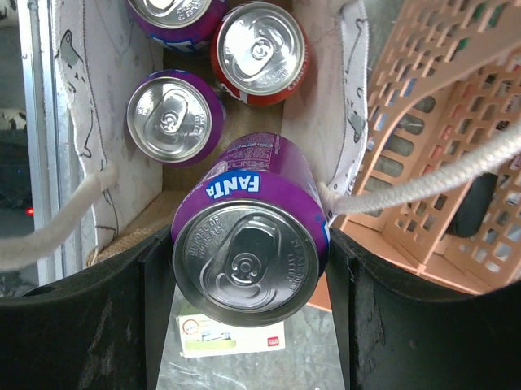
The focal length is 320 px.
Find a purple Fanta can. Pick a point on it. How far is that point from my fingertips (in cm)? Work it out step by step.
Where the fingertips would meet: pixel (259, 228), depth ≈ 14.9 cm
Purple Fanta can: pixel (250, 231), depth ≈ 11.4 cm
Forward = object depth − fingertip depth = 11.4 − 14.9 = -3.5 cm
Right of the fingertips ≈ -0.3 cm
Down from the fingertips ≈ -0.3 cm
Distance = √(forward² + right² + down²) = √((-3.5)² + (-0.3)² + (-0.3)²) = 3.5 cm
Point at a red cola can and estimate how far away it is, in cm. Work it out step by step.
Pixel: (259, 44)
Opposite edges: (215, 31), (304, 76)
Size in pixels = √((304 − 215)² + (76 − 31)²) = 100 px
Actual size ≈ 6.2 cm
Distance from the camera = focal length × actual size ÷ size in pixels = 320 × 6.2 ÷ 100 = 19.8 cm
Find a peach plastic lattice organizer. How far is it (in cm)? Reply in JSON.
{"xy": [445, 83], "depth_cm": 18.7}
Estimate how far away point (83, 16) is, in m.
0.17
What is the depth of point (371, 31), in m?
0.30
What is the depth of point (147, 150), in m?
0.21
